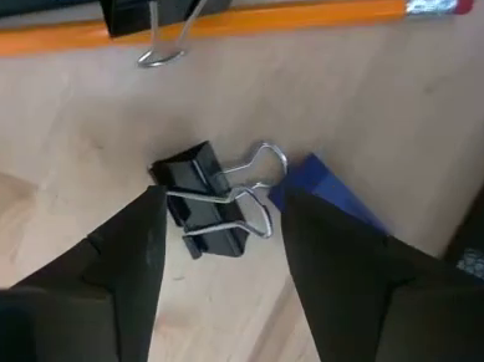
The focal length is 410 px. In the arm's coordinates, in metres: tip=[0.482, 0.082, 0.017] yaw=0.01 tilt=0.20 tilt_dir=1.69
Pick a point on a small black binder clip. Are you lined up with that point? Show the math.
Small black binder clip: at (202, 194)
Where the gripper would land: (230, 194)
Gap right in the image ≈ -0.009 m
Gap up in the image ≈ 0.000 m
Image right, in the arm's axes = (cos(yaw), sin(yaw)) = (cos(0.01), sin(0.01)) = (1.000, 0.010)
Image up, in the arm's axes = (-sin(yaw), cos(yaw)) = (-0.010, 1.000)
Move = gap right × image right + gap up × image up = -0.009 × (1.000, 0.010) + 0.000 × (-0.010, 1.000) = (-0.009, 0.000) m
Goal = tip + move = (0.482, 0.082) + (-0.009, 0.000) = (0.473, 0.082) m
Length of the move = √((-0.009)² + 0.000²) = 0.009 m
Lined up (within 0.02 m)? 0.009 < 0.02, so yes
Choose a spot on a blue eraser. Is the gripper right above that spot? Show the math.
Blue eraser: at (312, 178)
Where the gripper would land: (230, 194)
Gap right in the image ≈ 0.025 m
Gap up in the image ≈ 0.005 m
Image right, in the arm's axes = (cos(yaw), sin(yaw)) = (cos(0.01), sin(0.01)) = (1.000, 0.010)
Image up, in the arm's axes = (-sin(yaw), cos(yaw)) = (-0.010, 1.000)
Move = gap right × image right + gap up × image up = 0.025 × (1.000, 0.010) + 0.005 × (-0.010, 1.000) = (0.025, 0.005) m
Goal = tip + move = (0.482, 0.082) + (0.025, 0.005) = (0.507, 0.087) m
Length of the move = √(0.025² + 0.005²) = 0.025 m
Lined up (within 0.02 m)? 0.025 ≥ 0.02, so no
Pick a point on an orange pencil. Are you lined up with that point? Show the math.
Orange pencil: at (373, 9)
Where the gripper would land: (230, 194)
Gap right in the image ≈ 0.041 m
Gap up in the image ≈ 0.055 m
Image right, in the arm's axes = (cos(yaw), sin(yaw)) = (cos(0.01), sin(0.01)) = (1.000, 0.010)
Image up, in the arm's axes = (-sin(yaw), cos(yaw)) = (-0.010, 1.000)
Move = gap right × image right + gap up × image up = 0.041 × (1.000, 0.010) + 0.055 × (-0.010, 1.000) = (0.040, 0.055) m
Goal = tip + move = (0.482, 0.082) + (0.040, 0.055) = (0.522, 0.137) m
Length of the move = √(0.040² + 0.055²) = 0.068 m
Lined up (within 0.02 m)? 0.068 ≥ 0.02, so no
